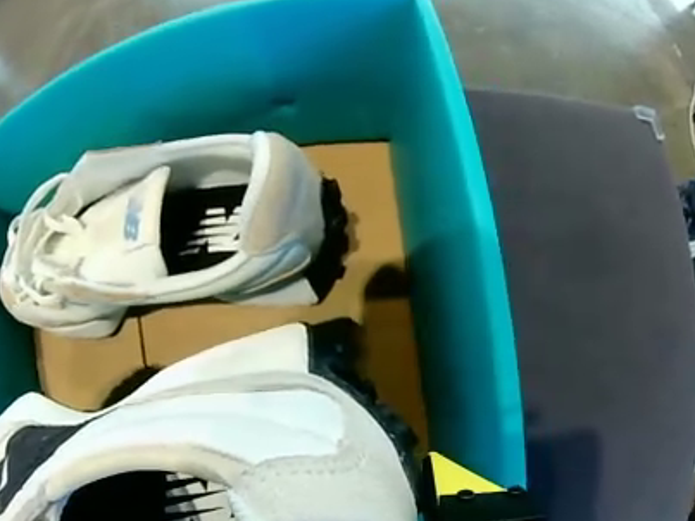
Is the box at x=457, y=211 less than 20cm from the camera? Yes.
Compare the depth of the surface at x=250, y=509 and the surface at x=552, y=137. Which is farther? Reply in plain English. The surface at x=552, y=137 lies farther out.
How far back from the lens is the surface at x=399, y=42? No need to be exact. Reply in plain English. It's 17cm away.
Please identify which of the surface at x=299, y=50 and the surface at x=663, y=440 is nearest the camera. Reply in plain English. It's the surface at x=299, y=50.
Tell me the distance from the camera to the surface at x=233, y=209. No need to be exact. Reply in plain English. Estimated at 21cm.
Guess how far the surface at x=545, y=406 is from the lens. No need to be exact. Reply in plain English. That's 24cm.
